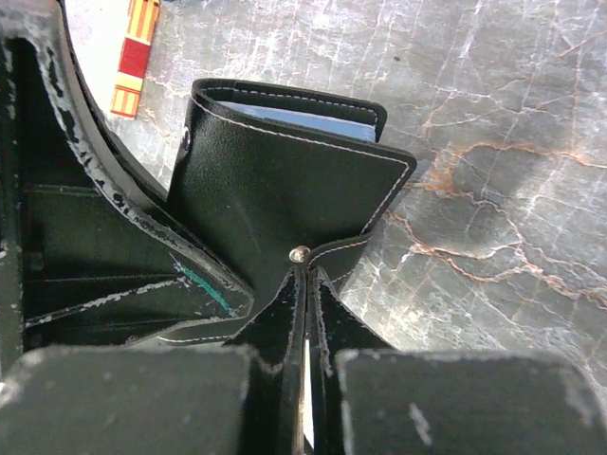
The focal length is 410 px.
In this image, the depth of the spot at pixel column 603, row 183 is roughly 121 mm.
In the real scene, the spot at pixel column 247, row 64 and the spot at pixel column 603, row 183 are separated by 188 mm, point to point.
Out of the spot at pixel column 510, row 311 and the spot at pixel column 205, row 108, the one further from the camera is the spot at pixel column 510, row 311.
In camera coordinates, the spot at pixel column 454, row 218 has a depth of 152 mm.
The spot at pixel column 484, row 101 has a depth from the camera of 146 mm.
